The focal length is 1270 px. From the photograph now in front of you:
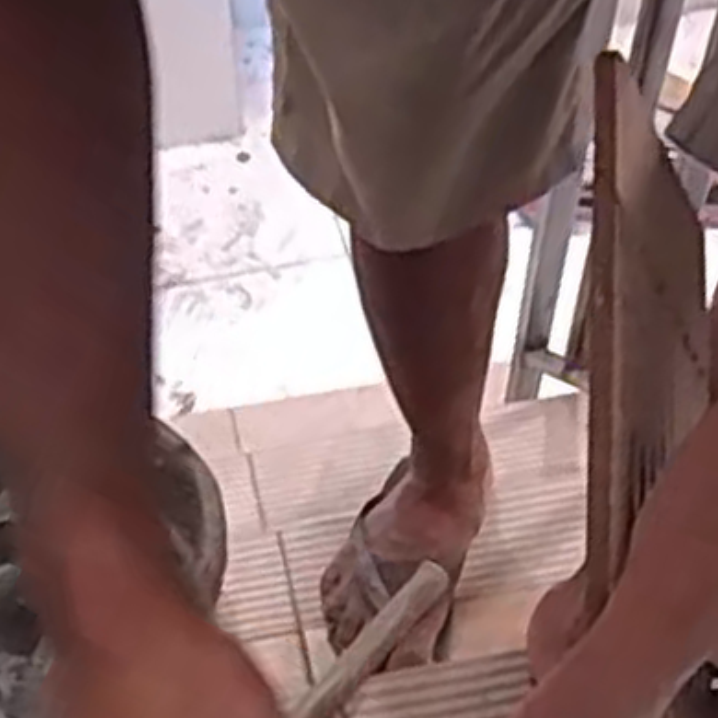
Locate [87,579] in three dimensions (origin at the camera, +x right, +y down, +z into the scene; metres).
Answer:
(-0.088, 0.071, 0.402)

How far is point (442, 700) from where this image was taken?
30.48 inches

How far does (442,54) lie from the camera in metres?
0.676

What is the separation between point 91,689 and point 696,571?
0.208 m

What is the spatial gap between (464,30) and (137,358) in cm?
31.1

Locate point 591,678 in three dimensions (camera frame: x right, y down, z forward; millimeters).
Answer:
(53, 73, 287)

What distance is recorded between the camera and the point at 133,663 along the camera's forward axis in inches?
15.49

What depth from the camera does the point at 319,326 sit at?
7.236 ft

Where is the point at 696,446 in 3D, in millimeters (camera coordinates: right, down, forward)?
(82, 22, 313)

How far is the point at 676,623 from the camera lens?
286 millimetres

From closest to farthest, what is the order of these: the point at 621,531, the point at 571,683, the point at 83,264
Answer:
1. the point at 571,683
2. the point at 621,531
3. the point at 83,264

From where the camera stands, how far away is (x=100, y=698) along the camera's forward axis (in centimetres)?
39.8

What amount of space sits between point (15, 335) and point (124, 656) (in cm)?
10.8

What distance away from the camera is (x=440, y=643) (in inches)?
40.33

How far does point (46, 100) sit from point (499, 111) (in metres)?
0.375

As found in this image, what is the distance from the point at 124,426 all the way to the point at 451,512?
0.628m

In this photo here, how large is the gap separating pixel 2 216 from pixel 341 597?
26.88 inches

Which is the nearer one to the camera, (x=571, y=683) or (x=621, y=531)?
(x=571, y=683)

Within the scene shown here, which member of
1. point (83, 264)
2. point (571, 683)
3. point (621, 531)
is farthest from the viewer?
point (83, 264)

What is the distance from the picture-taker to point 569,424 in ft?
4.854

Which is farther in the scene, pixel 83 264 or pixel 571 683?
pixel 83 264

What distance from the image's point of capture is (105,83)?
0.429m
